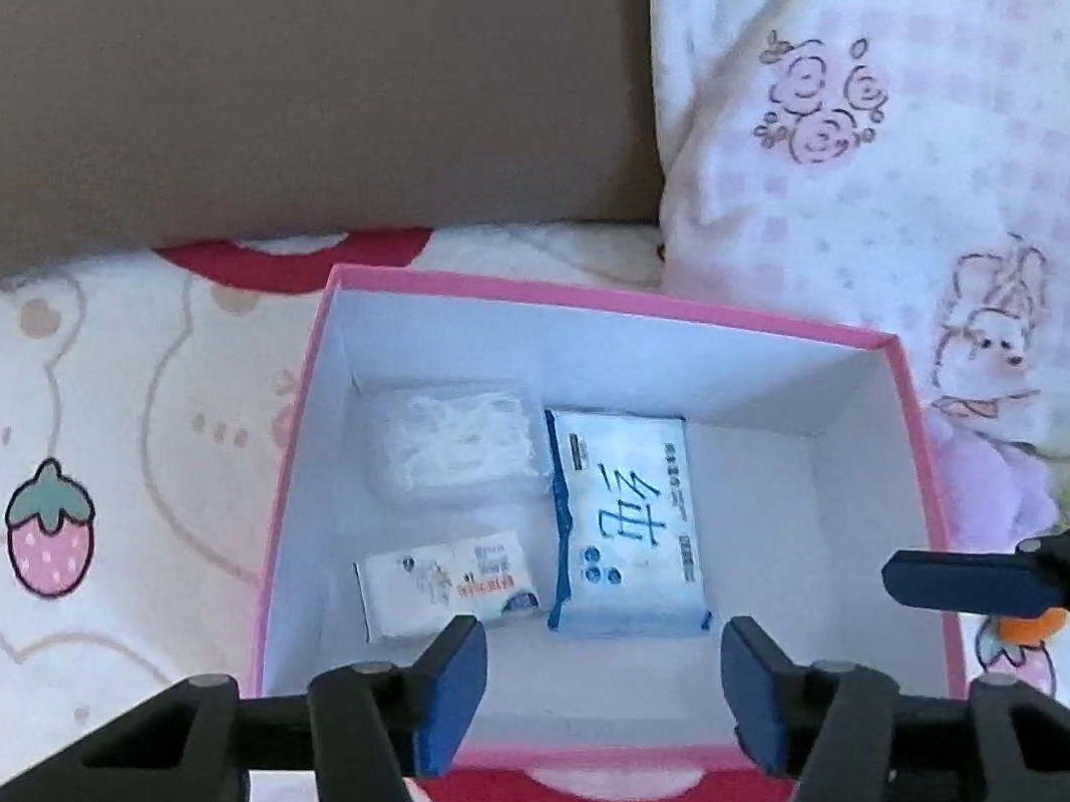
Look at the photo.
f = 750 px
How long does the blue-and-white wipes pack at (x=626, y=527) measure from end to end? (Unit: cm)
12.1
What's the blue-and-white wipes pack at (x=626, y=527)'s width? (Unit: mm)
73
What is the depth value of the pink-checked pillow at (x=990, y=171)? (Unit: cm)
36.4
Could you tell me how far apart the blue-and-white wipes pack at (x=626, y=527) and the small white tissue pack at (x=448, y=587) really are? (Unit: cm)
9.6
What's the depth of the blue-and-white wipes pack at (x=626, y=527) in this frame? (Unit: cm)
38.3
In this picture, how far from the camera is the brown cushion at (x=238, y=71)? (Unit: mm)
341
